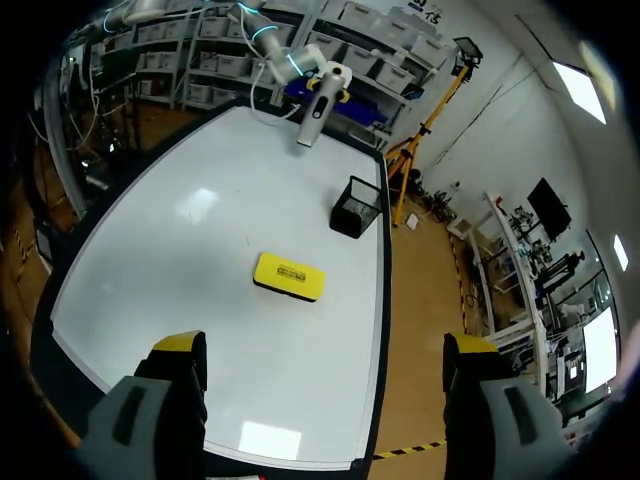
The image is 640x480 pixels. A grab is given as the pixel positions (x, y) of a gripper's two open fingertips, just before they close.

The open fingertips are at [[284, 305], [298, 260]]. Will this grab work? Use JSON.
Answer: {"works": true}

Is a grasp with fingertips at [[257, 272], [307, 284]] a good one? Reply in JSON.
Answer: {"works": false, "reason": "too_narrow"}

